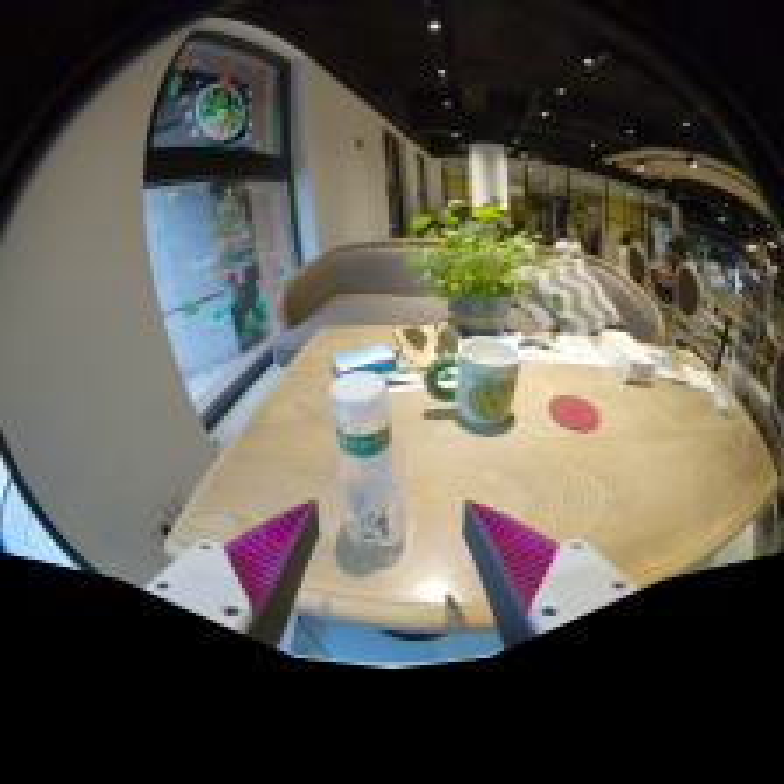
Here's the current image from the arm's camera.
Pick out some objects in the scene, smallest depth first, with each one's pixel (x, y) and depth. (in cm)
1. clear plastic bottle: [365, 460], 21.4 cm
2. white mug: [488, 365], 35.0 cm
3. red round coaster: [572, 411], 41.1 cm
4. white box: [617, 348], 50.1 cm
5. green potted plant: [477, 260], 51.4 cm
6. blue tissue pack: [376, 358], 52.8 cm
7. white paper: [579, 351], 58.3 cm
8. striped cushion: [586, 302], 116.1 cm
9. striped cushion: [530, 302], 132.0 cm
10. gray sofa: [358, 281], 155.3 cm
11. chair: [610, 250], 286.5 cm

